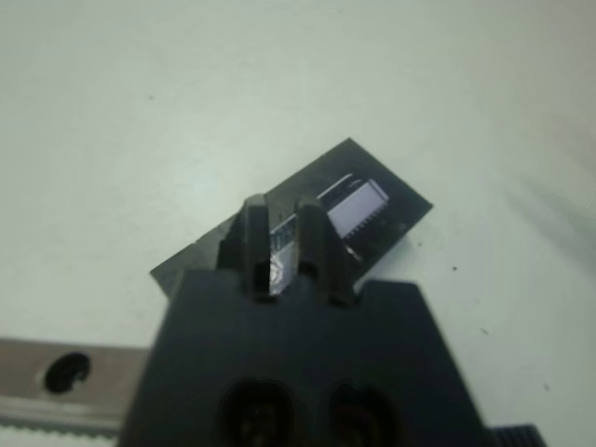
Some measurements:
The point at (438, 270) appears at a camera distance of 14.4 centimeters.
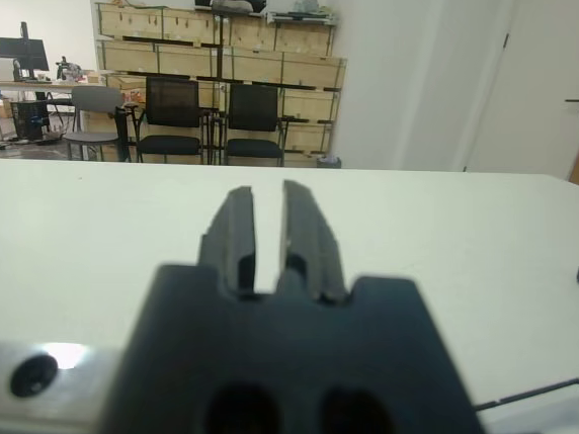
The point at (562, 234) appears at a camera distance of 47.8 centimeters.
